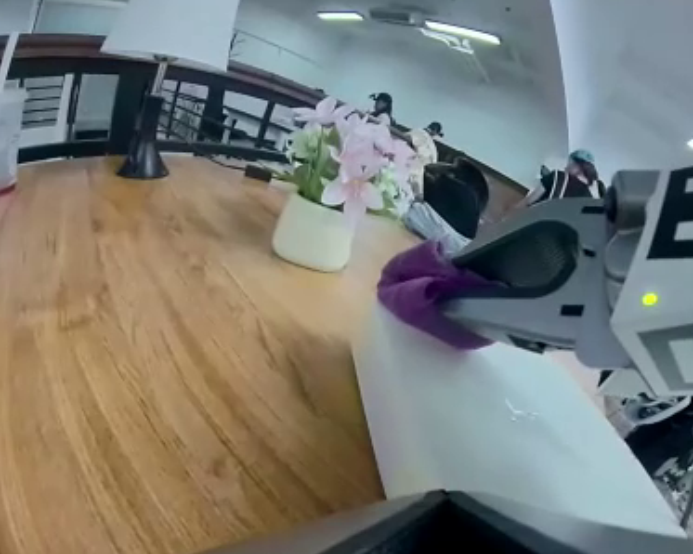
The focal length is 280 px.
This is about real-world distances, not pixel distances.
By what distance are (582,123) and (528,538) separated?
14.413ft

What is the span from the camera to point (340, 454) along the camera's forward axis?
163 millimetres

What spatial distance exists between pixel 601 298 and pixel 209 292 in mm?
303

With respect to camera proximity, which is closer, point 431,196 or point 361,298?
point 361,298

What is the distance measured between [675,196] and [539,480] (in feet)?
0.48

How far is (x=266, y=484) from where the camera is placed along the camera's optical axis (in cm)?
13.6

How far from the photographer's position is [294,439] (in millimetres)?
166

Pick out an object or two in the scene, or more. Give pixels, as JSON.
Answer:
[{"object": "lamp", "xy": [171, 28]}]

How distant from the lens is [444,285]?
17.9 centimetres

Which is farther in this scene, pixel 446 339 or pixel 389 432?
pixel 446 339

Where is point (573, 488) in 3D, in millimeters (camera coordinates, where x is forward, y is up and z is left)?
(84, -107, -112)

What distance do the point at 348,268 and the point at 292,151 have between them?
170mm

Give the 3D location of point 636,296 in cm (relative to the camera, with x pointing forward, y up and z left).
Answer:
(6.0, 0.0, -9.1)

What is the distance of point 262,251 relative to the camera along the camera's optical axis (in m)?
0.38

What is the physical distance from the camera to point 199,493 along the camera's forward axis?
0.12m

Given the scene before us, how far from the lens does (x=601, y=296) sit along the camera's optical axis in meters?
0.09

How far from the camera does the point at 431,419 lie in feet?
0.41

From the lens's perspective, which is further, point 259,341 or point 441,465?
point 259,341
